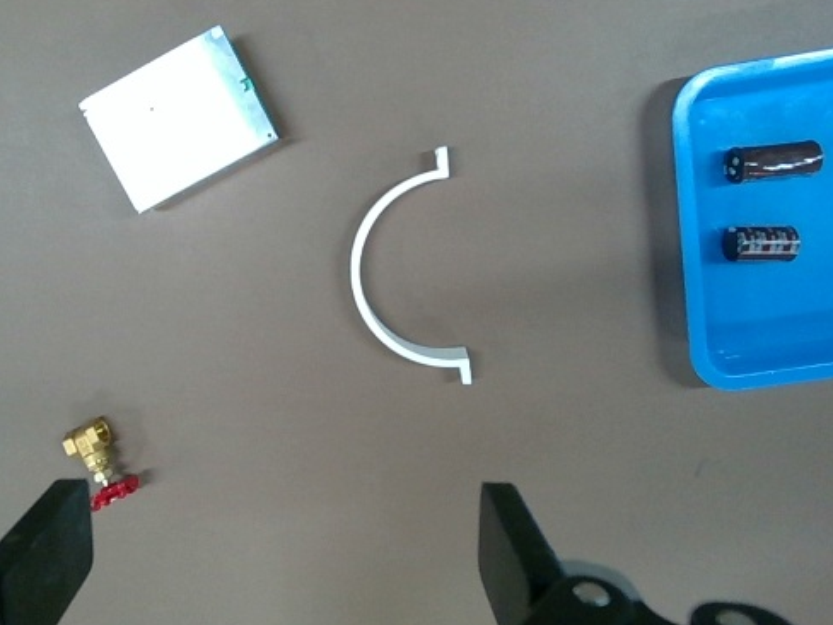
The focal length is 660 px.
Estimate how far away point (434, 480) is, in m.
0.601
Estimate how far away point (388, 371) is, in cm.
58.6
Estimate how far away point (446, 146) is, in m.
0.554
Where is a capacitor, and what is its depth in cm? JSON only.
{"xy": [796, 157], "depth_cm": 51.6}
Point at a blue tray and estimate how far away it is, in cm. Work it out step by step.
Pixel: (770, 321)
Opposite edges: (769, 60), (769, 385)
Size in the image = 385 - 60 = 325 px
Actual size ≈ 26.0 cm
Depth = focal length * actual size / size in the image = 660 * 26.0 / 325 = 52.8 cm
